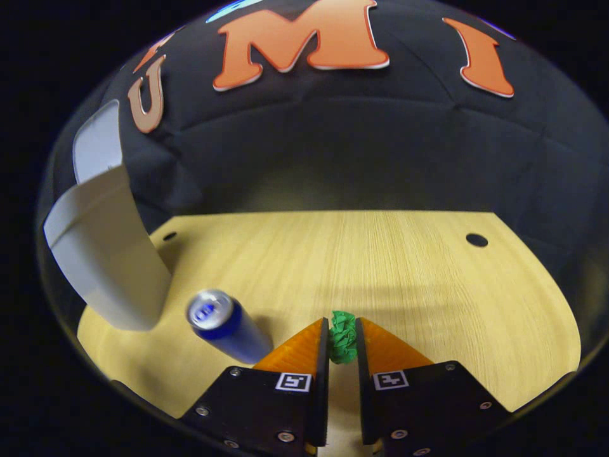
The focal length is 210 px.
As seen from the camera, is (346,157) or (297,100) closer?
(297,100)

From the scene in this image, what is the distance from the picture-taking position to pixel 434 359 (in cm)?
14.5

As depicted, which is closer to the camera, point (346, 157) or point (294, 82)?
point (294, 82)

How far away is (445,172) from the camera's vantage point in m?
0.348

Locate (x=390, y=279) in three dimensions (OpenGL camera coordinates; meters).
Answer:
(0.127, -0.087, -0.274)

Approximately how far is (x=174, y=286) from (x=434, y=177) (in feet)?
1.957

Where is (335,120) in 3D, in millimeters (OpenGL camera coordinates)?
(50, 232, -332)

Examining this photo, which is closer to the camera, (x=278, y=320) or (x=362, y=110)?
(x=278, y=320)

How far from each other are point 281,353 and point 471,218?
0.514 meters

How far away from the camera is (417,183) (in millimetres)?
386

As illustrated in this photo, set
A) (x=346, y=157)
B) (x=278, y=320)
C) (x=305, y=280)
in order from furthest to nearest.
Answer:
(x=346, y=157) > (x=305, y=280) > (x=278, y=320)

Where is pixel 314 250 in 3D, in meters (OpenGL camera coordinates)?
(0.019, -0.045, -0.366)

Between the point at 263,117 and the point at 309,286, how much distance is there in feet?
1.216

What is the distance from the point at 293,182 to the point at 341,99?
232 millimetres

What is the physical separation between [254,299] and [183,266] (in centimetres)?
21.0

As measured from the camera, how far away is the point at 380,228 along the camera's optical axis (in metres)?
0.399

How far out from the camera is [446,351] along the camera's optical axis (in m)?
0.149

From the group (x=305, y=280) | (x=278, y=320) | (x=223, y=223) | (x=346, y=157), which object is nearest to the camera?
(x=278, y=320)

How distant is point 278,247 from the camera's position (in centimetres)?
39.1

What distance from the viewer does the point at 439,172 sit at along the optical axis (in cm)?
35.3

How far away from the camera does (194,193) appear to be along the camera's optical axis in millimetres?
537

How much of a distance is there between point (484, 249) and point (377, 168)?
0.295m

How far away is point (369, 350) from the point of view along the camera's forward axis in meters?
0.089
